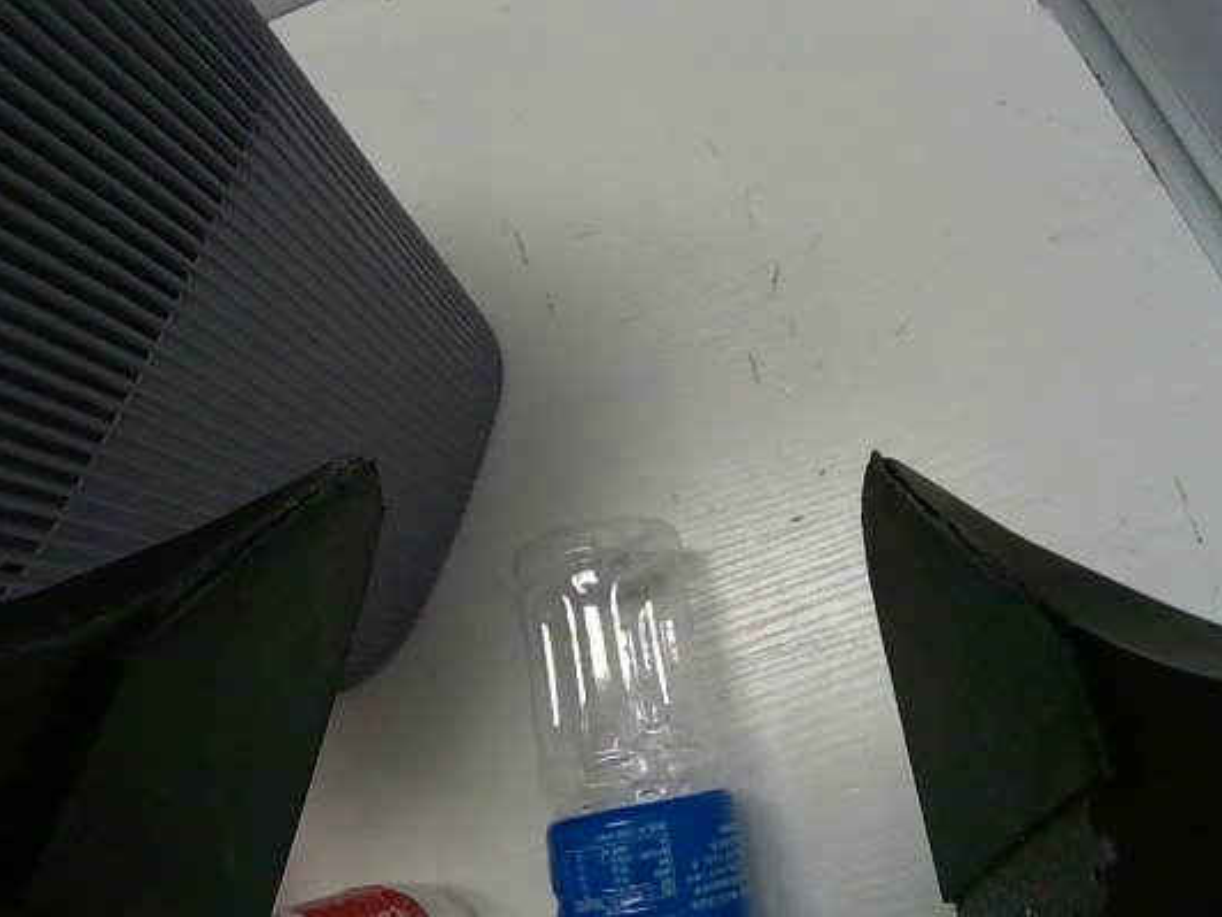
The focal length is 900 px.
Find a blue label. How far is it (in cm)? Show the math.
Location: (653, 858)
Endpoints: (553, 871), (740, 852)
Size in the image = sqrt((740 - 553)^2 + (871 - 852)^2) = 188 px
Real size: about 5.9 cm
Depth = focal length * real size / size in the image = 900 * 5.9 / 188 = 28.2 cm
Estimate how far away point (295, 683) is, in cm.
11.5
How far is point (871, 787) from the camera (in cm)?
31.7
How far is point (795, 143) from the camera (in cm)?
42.8
